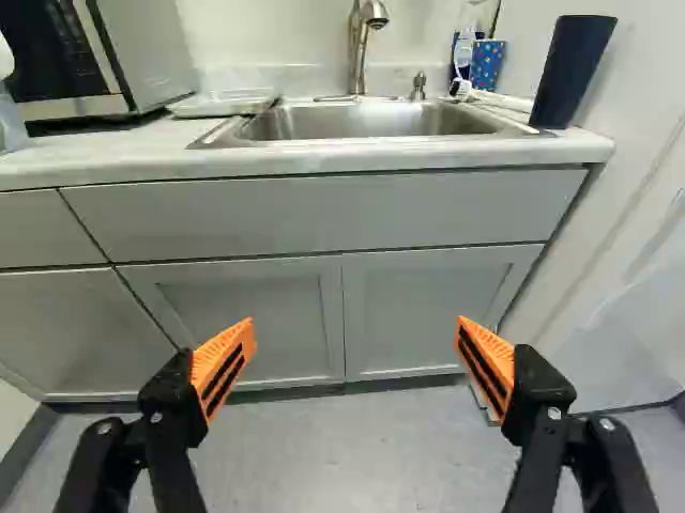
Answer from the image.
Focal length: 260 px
Work out how far the point at 568,27 is from the camera's viewpoint. Report lengths in cm. Answer in JSON.
Answer: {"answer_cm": 39.2}
Work out how far the white tray near 218,107 is from the camera's viewpoint. Report lengths in cm. Answer in JSON.
Answer: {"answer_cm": 59.4}
Work out how far the blue patterned cup near 486,67 is from the camera's viewpoint. Report lengths in cm. Answer in JSON.
Answer: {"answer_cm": 70.0}
Work out how far the dark cup near 574,74 is from the camera's viewpoint. Report lengths in cm. Answer in JSON.
Answer: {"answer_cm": 41.7}
